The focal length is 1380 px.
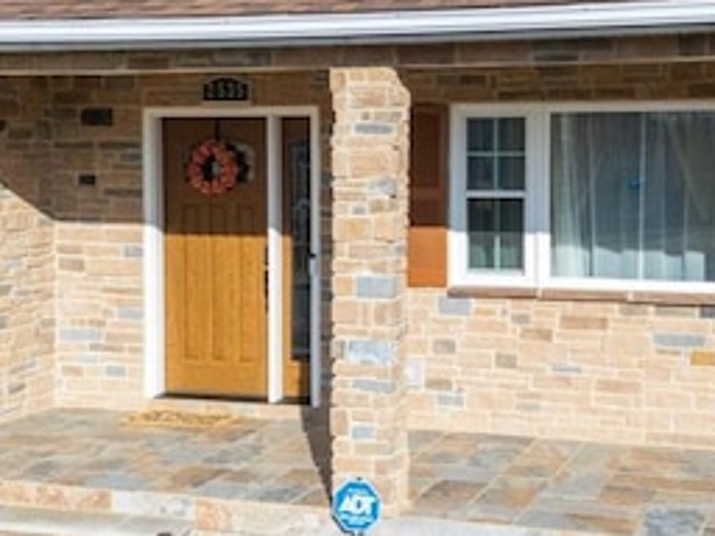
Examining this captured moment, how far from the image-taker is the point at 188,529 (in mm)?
7494

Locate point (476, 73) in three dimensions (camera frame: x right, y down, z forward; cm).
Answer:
(77, -125, 886)

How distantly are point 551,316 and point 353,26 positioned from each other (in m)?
2.89

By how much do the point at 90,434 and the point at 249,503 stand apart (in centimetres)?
207

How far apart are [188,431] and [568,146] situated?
3.12 meters

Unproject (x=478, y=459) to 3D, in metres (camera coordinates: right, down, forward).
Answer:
(0.74, 1.16, 8.33)

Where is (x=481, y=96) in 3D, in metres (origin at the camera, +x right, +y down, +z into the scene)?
(0.81, -1.12, 8.92)

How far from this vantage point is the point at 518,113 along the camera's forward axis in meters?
8.88

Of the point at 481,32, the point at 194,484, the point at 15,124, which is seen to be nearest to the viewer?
the point at 481,32

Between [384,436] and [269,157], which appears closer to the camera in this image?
[384,436]

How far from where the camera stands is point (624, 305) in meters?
8.69

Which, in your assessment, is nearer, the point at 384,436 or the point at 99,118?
the point at 384,436

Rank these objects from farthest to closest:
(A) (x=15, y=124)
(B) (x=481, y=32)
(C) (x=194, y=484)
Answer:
(A) (x=15, y=124), (C) (x=194, y=484), (B) (x=481, y=32)

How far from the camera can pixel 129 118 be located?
9.74 m

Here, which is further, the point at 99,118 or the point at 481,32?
the point at 99,118

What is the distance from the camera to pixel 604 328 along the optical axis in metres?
8.75

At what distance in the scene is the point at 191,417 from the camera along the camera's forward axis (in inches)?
378

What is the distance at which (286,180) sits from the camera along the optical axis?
31.4ft

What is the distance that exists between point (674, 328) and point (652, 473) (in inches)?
41.2

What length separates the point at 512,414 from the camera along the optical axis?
9.00m

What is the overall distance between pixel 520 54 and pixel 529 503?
94.0 inches

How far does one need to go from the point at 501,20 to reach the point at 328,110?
9.58 ft

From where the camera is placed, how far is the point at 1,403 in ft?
31.0
